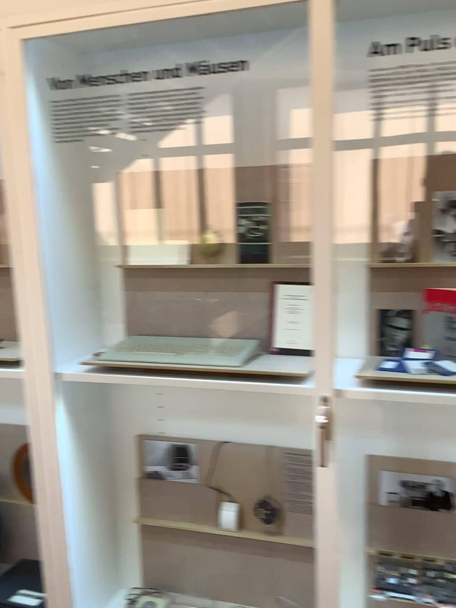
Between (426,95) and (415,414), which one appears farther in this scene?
(415,414)

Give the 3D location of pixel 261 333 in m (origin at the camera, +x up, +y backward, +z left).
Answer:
(-0.09, -1.99, -0.11)

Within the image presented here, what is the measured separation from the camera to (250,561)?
2.16m

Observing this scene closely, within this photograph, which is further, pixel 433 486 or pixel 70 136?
pixel 70 136

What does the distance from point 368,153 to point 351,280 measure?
388 millimetres

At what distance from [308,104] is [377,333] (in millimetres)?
715

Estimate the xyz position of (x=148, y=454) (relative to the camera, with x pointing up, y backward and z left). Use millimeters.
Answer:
(-555, -2257, 291)

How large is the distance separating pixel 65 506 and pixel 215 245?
1026 millimetres

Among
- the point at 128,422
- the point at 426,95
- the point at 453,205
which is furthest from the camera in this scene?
the point at 128,422

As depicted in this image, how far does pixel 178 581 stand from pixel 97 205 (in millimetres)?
1413

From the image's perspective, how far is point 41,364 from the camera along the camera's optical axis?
1907mm

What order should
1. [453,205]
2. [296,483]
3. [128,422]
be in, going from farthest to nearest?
[128,422]
[296,483]
[453,205]

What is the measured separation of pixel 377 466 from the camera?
200 cm

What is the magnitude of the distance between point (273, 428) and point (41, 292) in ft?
2.84

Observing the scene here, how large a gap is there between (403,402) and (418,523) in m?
0.49

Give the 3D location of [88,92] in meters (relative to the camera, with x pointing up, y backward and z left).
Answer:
(0.71, -2.11, 0.47)

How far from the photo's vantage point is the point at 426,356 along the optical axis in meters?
1.76

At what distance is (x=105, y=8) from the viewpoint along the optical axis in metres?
1.65

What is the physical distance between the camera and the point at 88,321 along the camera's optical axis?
2225 mm

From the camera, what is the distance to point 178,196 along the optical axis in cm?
206

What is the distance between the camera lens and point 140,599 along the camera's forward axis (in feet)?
7.26

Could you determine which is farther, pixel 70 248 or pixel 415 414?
pixel 70 248

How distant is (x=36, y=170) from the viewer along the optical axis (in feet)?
6.29
